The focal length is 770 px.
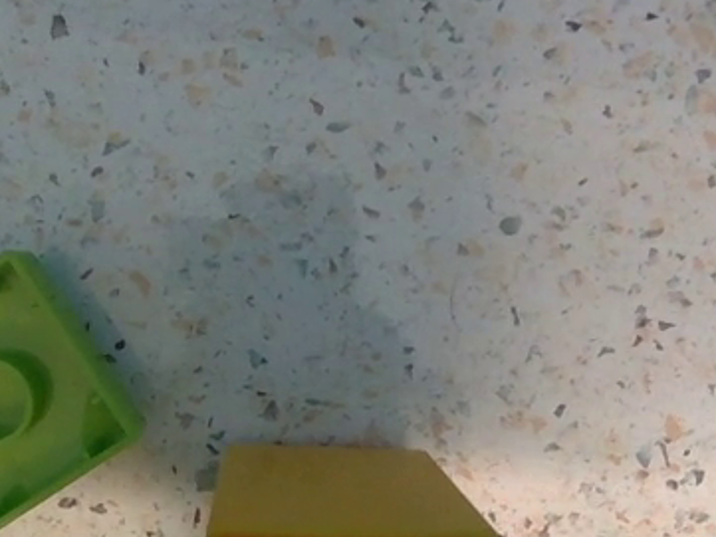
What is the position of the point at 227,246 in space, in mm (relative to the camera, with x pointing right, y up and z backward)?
(-20, 3, -120)

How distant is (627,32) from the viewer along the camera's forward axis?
0.420 ft

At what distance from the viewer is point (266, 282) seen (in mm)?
121

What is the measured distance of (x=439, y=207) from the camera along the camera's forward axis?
0.124 meters

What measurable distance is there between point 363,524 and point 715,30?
3.93 inches

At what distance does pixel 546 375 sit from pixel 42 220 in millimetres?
84

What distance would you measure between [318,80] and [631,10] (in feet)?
0.172

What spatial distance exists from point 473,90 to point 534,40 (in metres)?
0.013

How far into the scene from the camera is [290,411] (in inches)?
4.81

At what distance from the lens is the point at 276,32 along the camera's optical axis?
121mm

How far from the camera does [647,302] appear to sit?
12.9 cm

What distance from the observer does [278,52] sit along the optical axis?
12.1cm

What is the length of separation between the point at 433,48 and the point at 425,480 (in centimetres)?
6.7

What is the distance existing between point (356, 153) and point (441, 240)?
19 millimetres

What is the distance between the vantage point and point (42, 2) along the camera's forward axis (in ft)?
0.382

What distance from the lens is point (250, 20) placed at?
12.0cm

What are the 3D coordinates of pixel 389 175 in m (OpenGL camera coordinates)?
(0.005, 0.015, -0.123)

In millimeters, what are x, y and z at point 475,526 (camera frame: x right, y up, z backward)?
(13, -29, -86)
